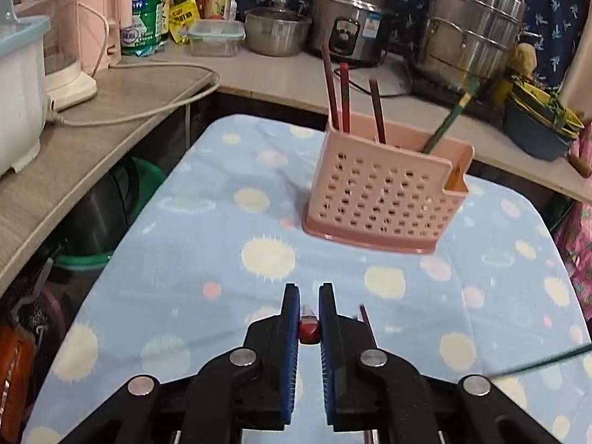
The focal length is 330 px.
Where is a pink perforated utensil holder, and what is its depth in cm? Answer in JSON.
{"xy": [375, 195], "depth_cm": 36.5}
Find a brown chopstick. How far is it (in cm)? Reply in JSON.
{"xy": [381, 129], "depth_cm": 32.6}
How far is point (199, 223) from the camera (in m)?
0.384
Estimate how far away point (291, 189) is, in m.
0.468
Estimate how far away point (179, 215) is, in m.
0.385
